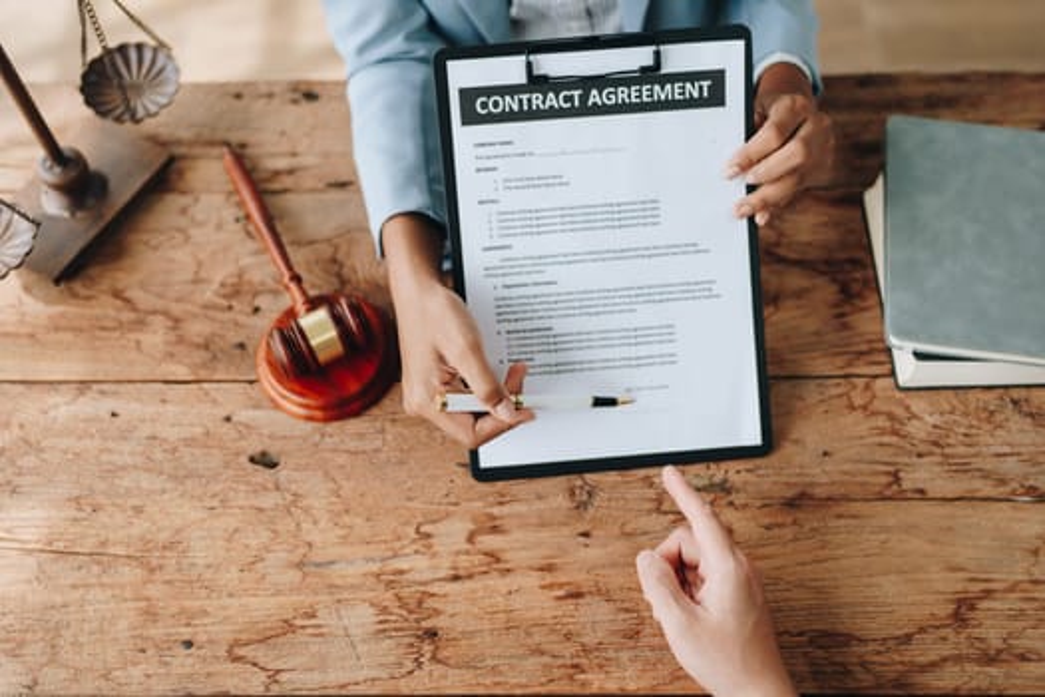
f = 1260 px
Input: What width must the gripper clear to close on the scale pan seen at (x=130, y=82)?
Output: About 3.3 inches.
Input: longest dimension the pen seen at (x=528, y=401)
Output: About 5.8 inches.
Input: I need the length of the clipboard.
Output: About 12.8 inches.
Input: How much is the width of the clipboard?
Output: About 8.9 inches.
